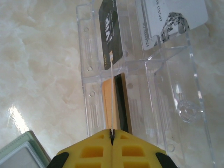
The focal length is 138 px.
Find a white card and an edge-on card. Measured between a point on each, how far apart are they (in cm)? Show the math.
White card: at (168, 17), depth ~ 11.6 cm
Edge-on card: at (112, 101), depth ~ 13.9 cm
Difference in the image plane ~ 8.8 cm
Depth difference = 13.9 - 11.6 = 2.3 cm
Straight-line distance = sqrt(difference in the image plane**2 + depth difference**2) = sqrt(8.8**2 + 2.3**2) = 9.1 cm
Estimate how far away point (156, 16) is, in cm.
12.3
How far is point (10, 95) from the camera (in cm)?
19.5
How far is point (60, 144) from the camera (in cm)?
18.5
